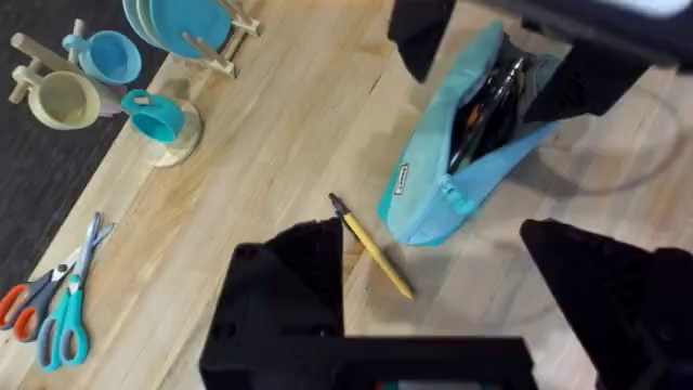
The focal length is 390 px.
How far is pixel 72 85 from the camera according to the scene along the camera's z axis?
0.40 metres

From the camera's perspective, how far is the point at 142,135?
22.10 inches

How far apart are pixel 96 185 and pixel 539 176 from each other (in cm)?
58.1

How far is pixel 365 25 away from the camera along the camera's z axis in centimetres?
50.6

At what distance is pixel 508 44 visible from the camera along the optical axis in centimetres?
39.5

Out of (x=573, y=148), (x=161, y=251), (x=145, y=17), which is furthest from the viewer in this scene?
(x=161, y=251)

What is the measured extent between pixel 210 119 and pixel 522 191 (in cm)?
40.3

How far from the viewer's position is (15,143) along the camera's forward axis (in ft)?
6.22

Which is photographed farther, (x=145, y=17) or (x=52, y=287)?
(x=52, y=287)

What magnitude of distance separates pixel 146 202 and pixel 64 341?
0.677 feet

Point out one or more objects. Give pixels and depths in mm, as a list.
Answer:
- yellow pen [377, 252]: 427 mm

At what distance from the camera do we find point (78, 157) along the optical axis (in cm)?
176.3

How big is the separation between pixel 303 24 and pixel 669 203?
1.518 ft

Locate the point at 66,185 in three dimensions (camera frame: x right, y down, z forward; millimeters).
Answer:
(-1229, -59, 1749)

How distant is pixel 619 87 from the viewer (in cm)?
26.2

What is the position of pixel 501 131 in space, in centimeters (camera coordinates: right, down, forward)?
(15.8, -6.7, 39.4)

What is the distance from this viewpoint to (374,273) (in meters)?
0.43

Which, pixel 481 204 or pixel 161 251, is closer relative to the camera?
pixel 481 204
